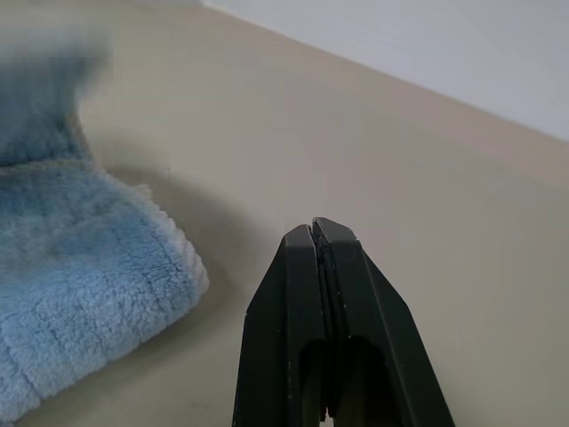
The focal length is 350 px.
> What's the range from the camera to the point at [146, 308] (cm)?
About 12.3 cm.
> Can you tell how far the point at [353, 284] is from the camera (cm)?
About 6.6 cm.
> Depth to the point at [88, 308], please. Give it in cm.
About 11.8 cm.
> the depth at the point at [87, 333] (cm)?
About 11.7 cm.
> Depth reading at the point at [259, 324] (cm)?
About 6.3 cm.
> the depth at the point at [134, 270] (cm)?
About 12.7 cm.
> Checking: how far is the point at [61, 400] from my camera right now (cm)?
About 11.3 cm.
